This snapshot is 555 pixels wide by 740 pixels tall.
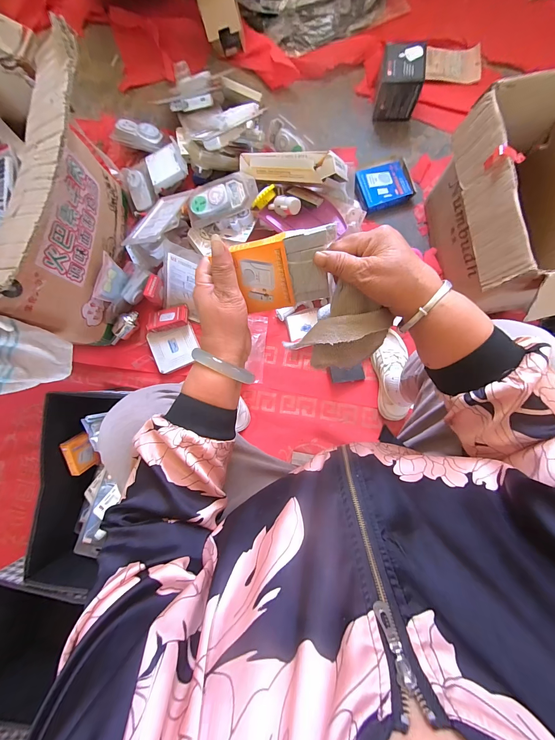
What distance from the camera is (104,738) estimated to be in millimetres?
132

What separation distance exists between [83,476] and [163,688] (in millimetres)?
719

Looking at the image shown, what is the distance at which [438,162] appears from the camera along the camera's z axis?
0.837 meters

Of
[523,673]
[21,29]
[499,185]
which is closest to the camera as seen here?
[523,673]

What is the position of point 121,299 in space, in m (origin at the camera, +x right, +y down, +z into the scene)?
(-0.424, -0.193, 0.782)

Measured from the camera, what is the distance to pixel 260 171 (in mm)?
726

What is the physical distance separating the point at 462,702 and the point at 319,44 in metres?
1.417

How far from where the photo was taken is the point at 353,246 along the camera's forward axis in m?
0.283

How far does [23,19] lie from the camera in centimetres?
96.9

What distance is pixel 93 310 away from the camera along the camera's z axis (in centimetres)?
73.3

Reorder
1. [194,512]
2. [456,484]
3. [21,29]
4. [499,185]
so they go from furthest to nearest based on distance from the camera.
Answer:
1. [21,29]
2. [499,185]
3. [194,512]
4. [456,484]

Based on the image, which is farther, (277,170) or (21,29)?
(21,29)

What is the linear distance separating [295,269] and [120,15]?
1353 millimetres

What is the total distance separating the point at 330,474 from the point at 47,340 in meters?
0.619

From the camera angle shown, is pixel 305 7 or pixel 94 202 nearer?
pixel 94 202

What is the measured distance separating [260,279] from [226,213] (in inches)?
22.89

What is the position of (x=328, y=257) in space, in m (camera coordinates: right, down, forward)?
(0.050, -0.110, 0.281)

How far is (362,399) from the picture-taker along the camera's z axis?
2.616 feet

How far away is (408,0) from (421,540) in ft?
4.940

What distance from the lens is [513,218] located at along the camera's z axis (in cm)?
50.8

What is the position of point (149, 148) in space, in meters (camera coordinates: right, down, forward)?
(-0.382, -0.658, 0.854)

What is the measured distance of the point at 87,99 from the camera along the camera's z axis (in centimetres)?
92.6

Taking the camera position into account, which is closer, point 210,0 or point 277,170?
point 277,170
